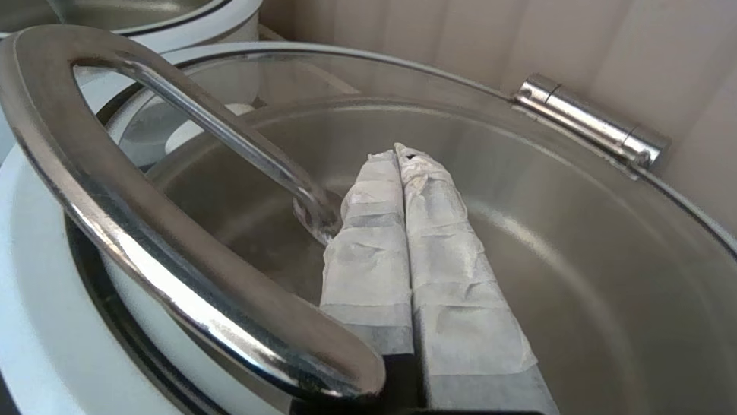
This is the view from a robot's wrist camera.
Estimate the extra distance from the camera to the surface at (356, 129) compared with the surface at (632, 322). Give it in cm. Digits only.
6.9
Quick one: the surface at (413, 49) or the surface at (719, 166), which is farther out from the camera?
surface at (413, 49)
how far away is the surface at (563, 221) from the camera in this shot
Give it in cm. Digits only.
31.7
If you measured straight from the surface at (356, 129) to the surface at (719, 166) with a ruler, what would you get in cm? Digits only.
25.2
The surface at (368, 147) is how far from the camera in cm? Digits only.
33.8
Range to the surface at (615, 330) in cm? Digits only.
27.0
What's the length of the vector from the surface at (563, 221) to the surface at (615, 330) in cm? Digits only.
7.5
